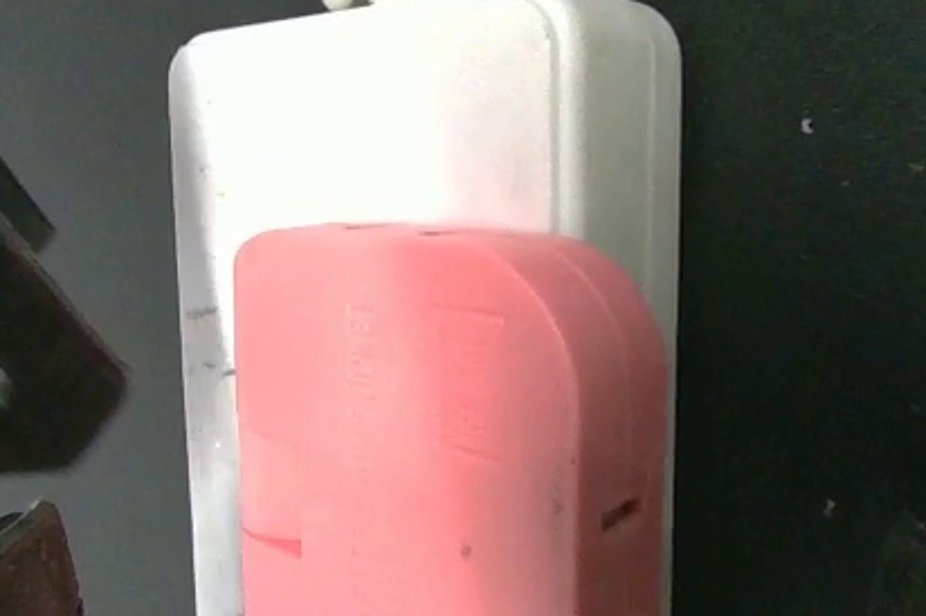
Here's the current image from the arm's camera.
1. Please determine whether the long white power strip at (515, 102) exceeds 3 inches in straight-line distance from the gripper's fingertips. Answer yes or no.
no
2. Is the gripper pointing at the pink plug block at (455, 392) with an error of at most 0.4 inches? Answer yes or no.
no
